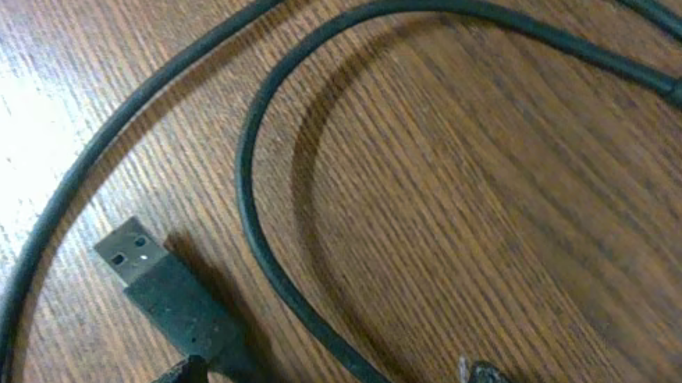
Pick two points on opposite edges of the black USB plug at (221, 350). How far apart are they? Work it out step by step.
Real size ≈ 1.1 cm
Opposite edges: (208, 364), (244, 329)
Size in the image = √((244 − 208)² + (364 − 329)²) = 50 px
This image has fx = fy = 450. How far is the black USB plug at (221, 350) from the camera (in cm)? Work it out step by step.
Depth = focal length × real size ÷ size in the image = 450 × 1.1 ÷ 50 = 9.9 cm
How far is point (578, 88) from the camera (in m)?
0.112
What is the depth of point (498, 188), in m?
0.109
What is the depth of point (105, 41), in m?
0.126
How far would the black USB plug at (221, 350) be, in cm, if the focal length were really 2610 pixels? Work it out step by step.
Depth = focal length × real size ÷ size in the image = 2610 × 1.1 ÷ 50 = 57.4 cm
